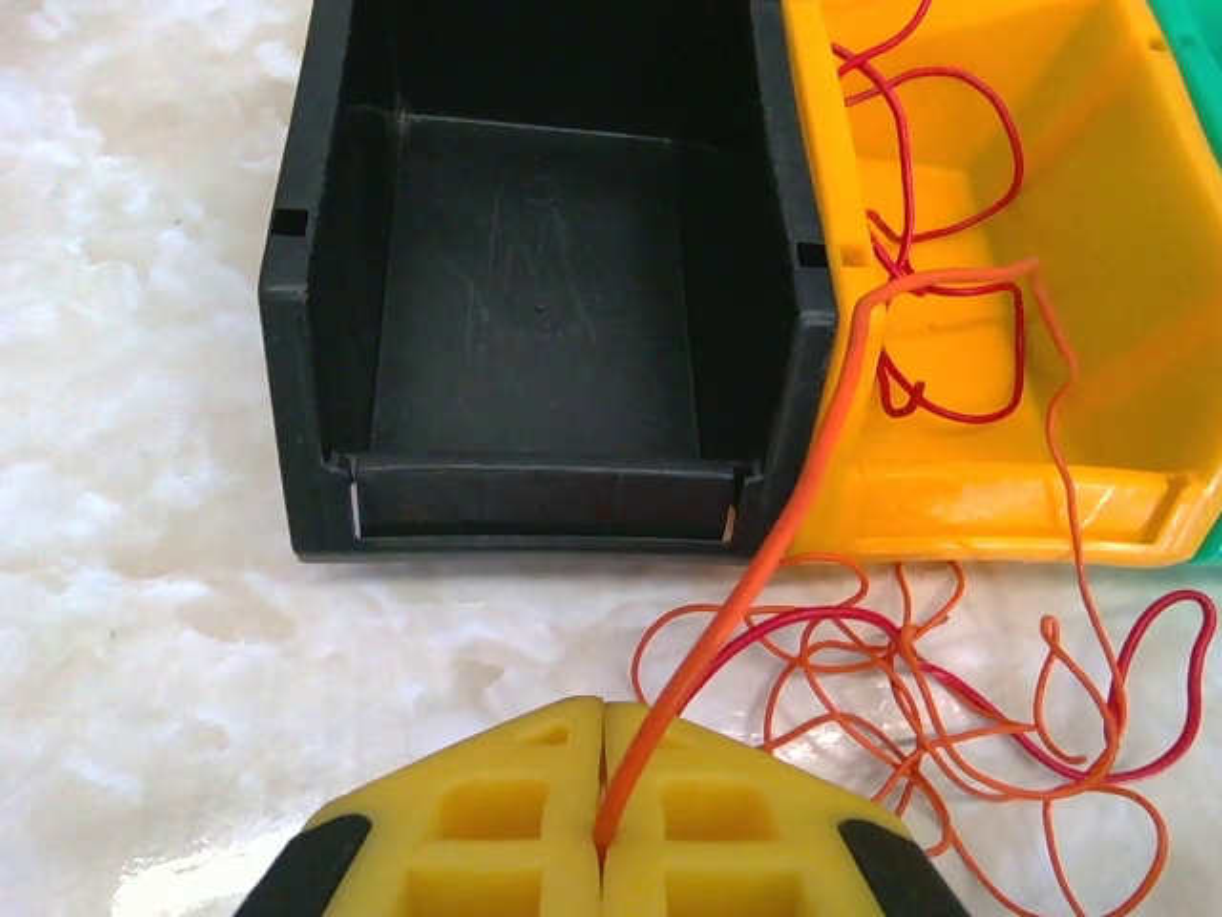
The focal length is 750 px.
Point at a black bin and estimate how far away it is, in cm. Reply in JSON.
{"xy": [548, 306], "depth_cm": 24.3}
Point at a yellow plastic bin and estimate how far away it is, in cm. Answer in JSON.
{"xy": [1117, 209], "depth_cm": 22.5}
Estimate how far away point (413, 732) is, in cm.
19.0
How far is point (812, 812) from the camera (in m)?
0.066
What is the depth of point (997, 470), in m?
0.191
